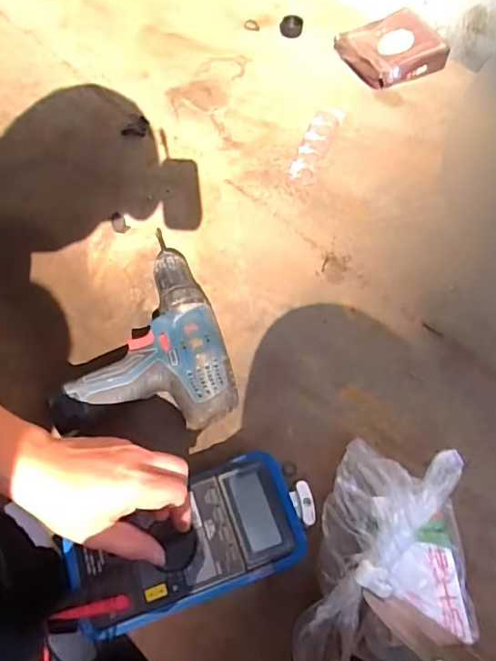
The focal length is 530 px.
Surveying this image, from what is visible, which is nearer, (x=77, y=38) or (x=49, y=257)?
(x=49, y=257)

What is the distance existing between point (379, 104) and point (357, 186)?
0.16 metres

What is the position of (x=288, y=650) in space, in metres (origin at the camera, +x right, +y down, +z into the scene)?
(0.031, 0.261, 0.462)

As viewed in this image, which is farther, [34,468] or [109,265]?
[109,265]

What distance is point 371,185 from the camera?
666mm

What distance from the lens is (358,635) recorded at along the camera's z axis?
1.468 ft

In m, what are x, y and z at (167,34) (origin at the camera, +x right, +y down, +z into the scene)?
(-0.124, -0.460, 0.786)

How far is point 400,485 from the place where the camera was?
45.0 centimetres

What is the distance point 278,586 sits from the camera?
479mm

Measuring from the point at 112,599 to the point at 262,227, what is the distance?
416mm

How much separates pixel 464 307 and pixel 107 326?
15.46 inches

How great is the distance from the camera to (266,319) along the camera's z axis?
1.936 ft

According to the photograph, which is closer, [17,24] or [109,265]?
[109,265]

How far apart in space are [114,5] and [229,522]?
83.2 centimetres

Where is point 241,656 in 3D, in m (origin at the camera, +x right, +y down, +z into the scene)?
(-0.007, 0.269, 0.464)

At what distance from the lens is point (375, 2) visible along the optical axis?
1302 millimetres

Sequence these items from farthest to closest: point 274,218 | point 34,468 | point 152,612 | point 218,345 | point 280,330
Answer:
point 274,218, point 280,330, point 218,345, point 152,612, point 34,468

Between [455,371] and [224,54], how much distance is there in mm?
553

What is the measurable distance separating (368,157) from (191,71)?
0.29m

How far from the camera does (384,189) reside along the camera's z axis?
0.66 meters

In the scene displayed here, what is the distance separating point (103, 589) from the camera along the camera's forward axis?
426 mm

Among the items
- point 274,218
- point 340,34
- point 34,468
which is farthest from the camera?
point 340,34

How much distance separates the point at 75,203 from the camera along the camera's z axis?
2.121 feet
